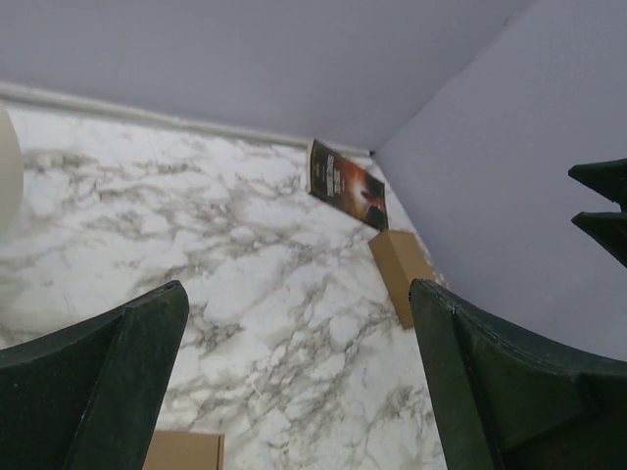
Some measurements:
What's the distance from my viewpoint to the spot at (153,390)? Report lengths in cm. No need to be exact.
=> 12 cm.
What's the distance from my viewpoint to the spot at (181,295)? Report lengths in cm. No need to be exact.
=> 14 cm.
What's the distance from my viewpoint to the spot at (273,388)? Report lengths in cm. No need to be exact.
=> 46 cm.
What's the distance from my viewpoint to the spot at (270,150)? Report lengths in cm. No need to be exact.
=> 72 cm.
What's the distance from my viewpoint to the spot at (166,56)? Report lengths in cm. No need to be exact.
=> 52 cm.
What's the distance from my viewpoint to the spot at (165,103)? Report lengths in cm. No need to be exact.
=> 58 cm.
